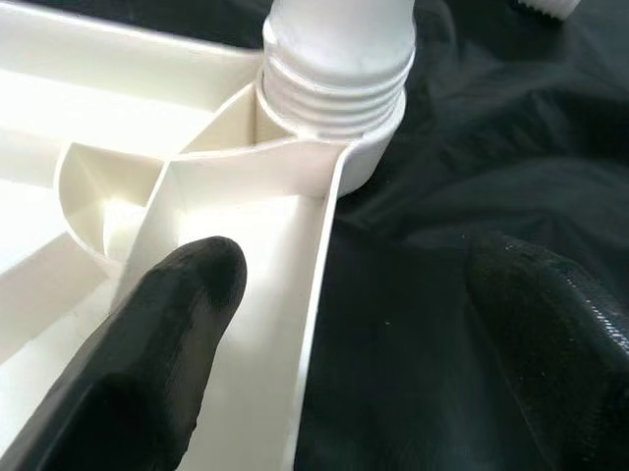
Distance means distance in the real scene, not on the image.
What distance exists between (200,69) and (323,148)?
0.256 ft

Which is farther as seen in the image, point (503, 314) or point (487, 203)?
point (487, 203)

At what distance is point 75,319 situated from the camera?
153mm

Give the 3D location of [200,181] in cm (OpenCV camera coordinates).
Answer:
(-4.6, -2.3, 16.4)

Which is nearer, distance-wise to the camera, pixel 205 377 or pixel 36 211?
pixel 205 377

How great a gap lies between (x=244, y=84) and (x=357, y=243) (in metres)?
0.092

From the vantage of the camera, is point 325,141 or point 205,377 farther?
point 325,141

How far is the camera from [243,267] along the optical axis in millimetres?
102

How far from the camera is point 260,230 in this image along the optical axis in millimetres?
175

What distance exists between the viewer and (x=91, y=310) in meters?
0.155

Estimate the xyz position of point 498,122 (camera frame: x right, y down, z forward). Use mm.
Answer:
(99, -61, 213)

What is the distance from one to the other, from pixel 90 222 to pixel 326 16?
0.387 feet

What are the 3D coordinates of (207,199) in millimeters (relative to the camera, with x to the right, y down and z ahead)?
(-45, -16, 173)

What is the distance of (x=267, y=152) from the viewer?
157 millimetres

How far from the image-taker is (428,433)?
14.5 centimetres

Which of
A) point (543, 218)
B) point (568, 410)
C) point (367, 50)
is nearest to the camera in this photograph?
point (568, 410)

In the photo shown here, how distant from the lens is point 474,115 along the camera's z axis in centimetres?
21.3

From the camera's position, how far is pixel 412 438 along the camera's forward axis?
14.4 centimetres

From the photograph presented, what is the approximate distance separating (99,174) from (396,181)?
0.433ft

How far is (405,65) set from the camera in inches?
5.59

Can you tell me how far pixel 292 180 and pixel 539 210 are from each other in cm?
11.8

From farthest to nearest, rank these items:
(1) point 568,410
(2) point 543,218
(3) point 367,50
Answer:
(2) point 543,218, (3) point 367,50, (1) point 568,410

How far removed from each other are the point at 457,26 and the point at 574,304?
0.238 meters
